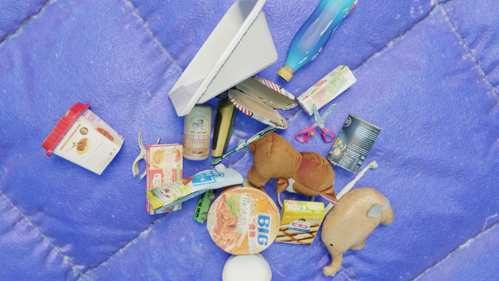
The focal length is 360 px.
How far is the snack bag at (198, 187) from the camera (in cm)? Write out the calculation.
Opposite edges: (150, 203), (237, 171)
Physical span ~ 19.4 cm
Span in pixels = sqrt((237 - 150)**2 + (203 - 171)**2) = 93 px
Distance from the camera = focal length * physical span / span in pixels = 360 * 19.4 / 93 = 75.1 cm
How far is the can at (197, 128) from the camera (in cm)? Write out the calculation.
Opposite edges: (199, 104), (195, 160)
Physical span ~ 12.0 cm
Span in pixels = sqrt((199 - 195)**2 + (160 - 104)**2) = 56 px
Distance from the camera = focal length * physical span / span in pixels = 360 * 12.0 / 56 = 77.1 cm
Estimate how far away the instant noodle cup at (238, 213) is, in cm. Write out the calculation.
Opposite edges: (244, 179), (244, 255)
Physical span ~ 16.5 cm
Span in pixels = 255 - 179 = 76 px
Distance from the camera = focal length * physical span / span in pixels = 360 * 16.5 / 76 = 78.2 cm
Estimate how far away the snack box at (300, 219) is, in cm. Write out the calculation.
Opposite edges: (281, 215), (324, 215)
Physical span ~ 9.6 cm
Span in pixels = 324 - 281 = 43 px
Distance from the camera = focal length * physical span / span in pixels = 360 * 9.6 / 43 = 80.4 cm
